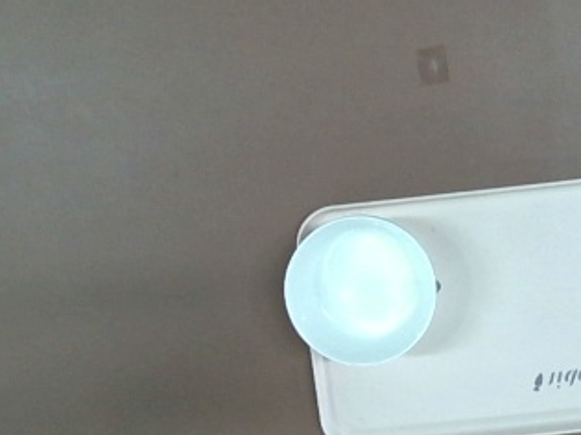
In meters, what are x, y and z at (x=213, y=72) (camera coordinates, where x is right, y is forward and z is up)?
(-0.061, 0.618, 0.119)

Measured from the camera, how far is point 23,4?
64.2 centimetres

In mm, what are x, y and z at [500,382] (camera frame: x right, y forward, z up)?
(182, 595, -143)

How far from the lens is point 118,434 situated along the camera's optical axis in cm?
66.0

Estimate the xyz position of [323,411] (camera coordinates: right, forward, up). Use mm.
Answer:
(30, 623, -171)

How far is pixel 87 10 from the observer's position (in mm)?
633

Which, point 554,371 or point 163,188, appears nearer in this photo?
point 554,371

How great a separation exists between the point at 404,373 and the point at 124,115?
32.3cm

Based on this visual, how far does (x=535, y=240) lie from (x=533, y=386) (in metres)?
0.128

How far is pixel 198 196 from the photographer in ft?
2.065

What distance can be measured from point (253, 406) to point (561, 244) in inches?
11.96

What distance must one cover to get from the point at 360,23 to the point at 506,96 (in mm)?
134

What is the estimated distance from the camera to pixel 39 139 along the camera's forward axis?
0.649 metres

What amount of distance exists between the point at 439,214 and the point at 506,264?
0.232 feet

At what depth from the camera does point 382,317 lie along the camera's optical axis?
0.590 m

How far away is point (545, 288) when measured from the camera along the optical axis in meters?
0.582

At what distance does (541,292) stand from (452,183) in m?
0.120

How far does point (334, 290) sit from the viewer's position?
595mm

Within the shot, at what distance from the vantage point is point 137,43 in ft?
2.059

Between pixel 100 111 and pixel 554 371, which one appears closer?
pixel 554 371

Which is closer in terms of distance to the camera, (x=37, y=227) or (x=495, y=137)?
(x=495, y=137)
